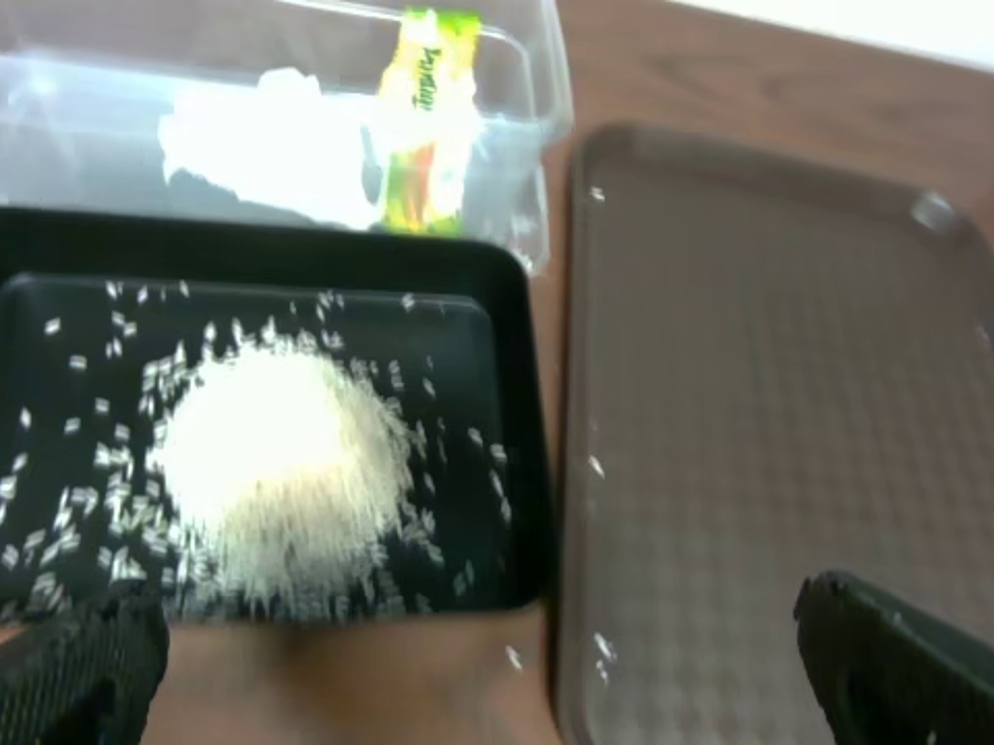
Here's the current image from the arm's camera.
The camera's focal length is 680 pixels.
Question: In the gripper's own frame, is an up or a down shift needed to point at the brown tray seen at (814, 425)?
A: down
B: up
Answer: A: down

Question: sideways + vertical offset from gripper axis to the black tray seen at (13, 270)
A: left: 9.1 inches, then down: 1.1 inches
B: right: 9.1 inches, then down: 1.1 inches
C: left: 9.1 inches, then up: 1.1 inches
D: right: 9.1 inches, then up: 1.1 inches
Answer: A: left: 9.1 inches, then down: 1.1 inches

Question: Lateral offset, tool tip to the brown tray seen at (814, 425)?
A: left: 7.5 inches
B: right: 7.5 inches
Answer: B: right: 7.5 inches

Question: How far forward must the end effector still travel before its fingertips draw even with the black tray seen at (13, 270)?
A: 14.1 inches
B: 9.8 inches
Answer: B: 9.8 inches

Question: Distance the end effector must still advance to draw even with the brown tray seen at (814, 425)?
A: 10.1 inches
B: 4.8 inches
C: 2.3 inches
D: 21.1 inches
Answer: A: 10.1 inches

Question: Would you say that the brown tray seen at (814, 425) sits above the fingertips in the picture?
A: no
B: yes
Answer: B: yes

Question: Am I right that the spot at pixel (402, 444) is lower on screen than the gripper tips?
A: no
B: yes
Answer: A: no

